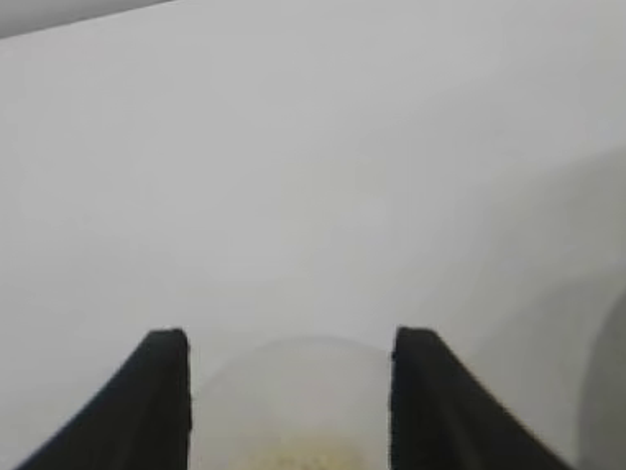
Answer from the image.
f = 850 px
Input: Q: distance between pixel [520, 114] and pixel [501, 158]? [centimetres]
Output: 2.9 cm
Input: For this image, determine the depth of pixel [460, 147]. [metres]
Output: 0.368 m
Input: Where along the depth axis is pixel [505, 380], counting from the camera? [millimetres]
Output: 300 mm
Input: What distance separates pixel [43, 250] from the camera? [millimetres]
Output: 333 mm
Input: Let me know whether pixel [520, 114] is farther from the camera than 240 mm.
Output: Yes
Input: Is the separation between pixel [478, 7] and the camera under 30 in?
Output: Yes
